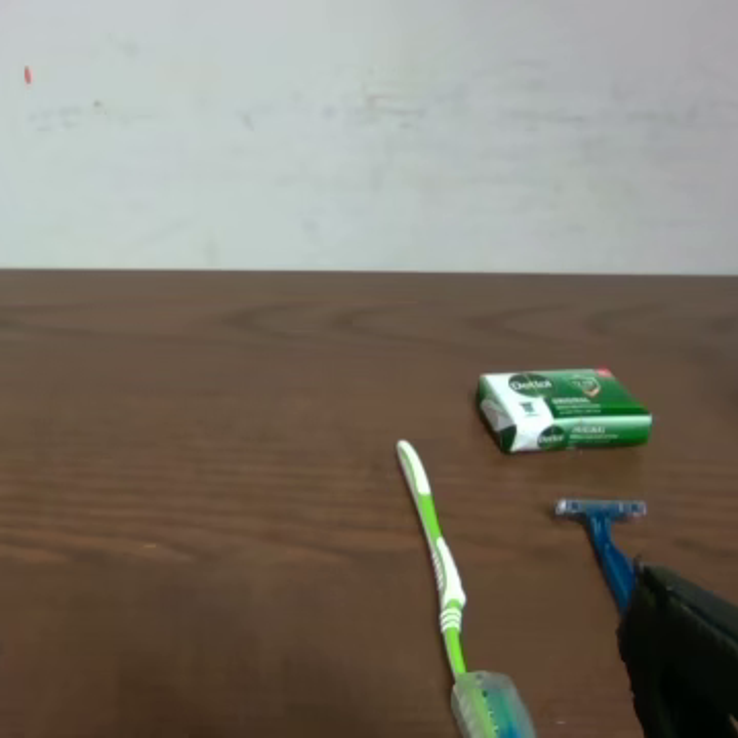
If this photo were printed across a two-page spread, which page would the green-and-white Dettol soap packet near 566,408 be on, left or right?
right
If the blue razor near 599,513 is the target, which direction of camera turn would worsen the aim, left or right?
left
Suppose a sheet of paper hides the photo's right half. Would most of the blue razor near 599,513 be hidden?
yes
